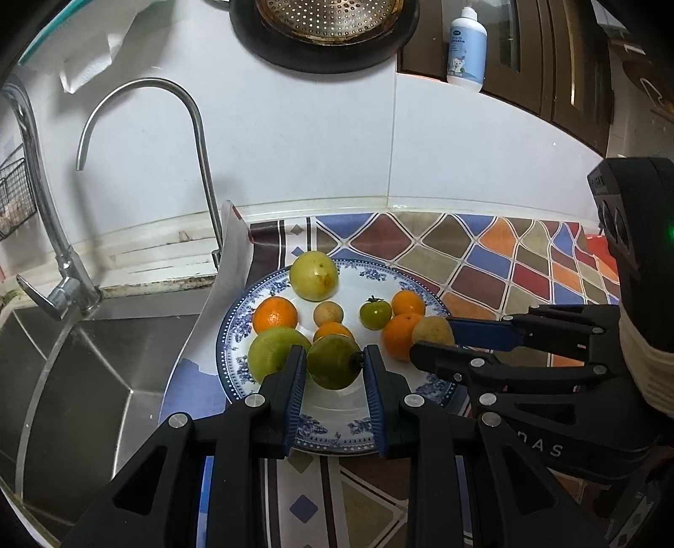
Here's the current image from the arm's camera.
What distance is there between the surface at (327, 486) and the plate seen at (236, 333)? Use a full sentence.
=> The vector from the surface at (327, 486) to the plate seen at (236, 333) has a length of 5.9 inches.
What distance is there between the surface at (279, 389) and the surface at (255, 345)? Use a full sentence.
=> The vector from the surface at (279, 389) to the surface at (255, 345) has a length of 3.6 inches.
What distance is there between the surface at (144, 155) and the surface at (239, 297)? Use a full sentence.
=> The vector from the surface at (144, 155) to the surface at (239, 297) has a length of 10.1 inches.
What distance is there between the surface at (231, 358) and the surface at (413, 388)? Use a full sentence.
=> The vector from the surface at (231, 358) to the surface at (413, 388) has a length of 5.8 inches.
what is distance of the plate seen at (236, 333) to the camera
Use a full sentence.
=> Along the camera's viewing axis, the plate seen at (236, 333) is 8.6 inches out.
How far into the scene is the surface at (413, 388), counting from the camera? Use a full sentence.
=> The camera's distance to the surface at (413, 388) comes out to 7.2 inches.
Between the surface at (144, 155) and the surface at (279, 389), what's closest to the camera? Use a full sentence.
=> Checking the surface at (144, 155) against the surface at (279, 389), the one with less depth is the surface at (279, 389).
